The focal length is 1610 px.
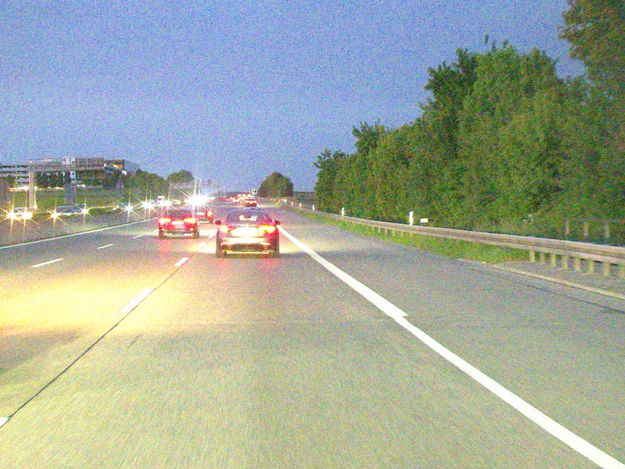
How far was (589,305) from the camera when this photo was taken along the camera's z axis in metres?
24.5

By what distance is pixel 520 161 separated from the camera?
58.5 metres

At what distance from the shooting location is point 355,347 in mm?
17285

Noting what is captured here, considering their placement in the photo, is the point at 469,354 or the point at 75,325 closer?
the point at 469,354

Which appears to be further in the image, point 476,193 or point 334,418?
point 476,193

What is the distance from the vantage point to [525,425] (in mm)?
11230

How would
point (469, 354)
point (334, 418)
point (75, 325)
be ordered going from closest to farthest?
point (334, 418)
point (469, 354)
point (75, 325)

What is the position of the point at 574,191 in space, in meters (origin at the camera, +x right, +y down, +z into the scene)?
(9.03, -1.46, 55.87)

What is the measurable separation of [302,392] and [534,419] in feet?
7.90

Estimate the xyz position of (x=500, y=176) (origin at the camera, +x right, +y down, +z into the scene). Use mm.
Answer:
(7467, -2289, 64442)

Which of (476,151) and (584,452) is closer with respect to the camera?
(584,452)

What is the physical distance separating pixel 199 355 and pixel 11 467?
7.10m

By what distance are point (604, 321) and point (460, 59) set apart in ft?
190

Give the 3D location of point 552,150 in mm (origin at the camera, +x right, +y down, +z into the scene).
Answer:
(8340, -2905, 56202)

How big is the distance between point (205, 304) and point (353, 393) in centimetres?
1156

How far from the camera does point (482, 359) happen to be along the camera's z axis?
15965 mm

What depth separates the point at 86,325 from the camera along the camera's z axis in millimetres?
19875

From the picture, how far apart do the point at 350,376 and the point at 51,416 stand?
11.8ft

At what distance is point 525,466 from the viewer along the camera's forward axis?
31.1ft

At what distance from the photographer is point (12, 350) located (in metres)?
16.9

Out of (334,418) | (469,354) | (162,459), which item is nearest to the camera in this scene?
(162,459)

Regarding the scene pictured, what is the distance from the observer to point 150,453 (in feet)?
32.7

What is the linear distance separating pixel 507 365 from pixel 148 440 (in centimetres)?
566
